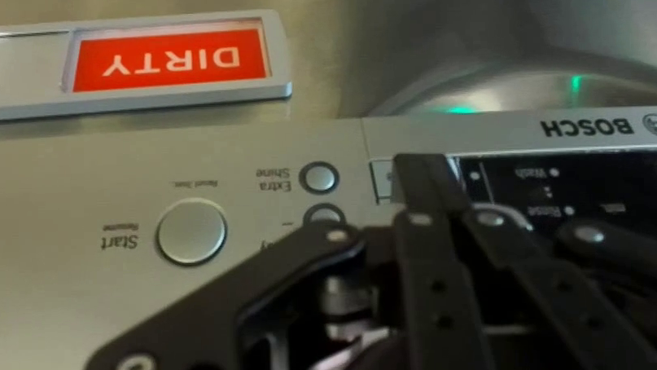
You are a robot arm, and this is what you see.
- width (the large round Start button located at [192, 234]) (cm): 2.1
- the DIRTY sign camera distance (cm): 23.7
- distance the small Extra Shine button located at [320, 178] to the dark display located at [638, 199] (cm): 10.6
